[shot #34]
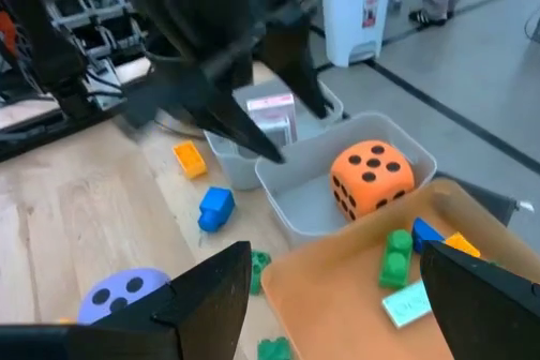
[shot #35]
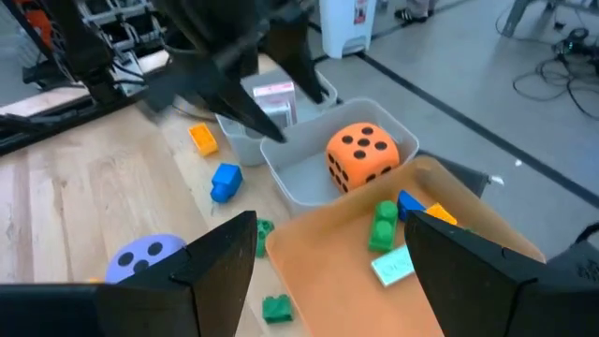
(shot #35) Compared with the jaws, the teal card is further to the right in the image.
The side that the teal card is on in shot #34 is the right.
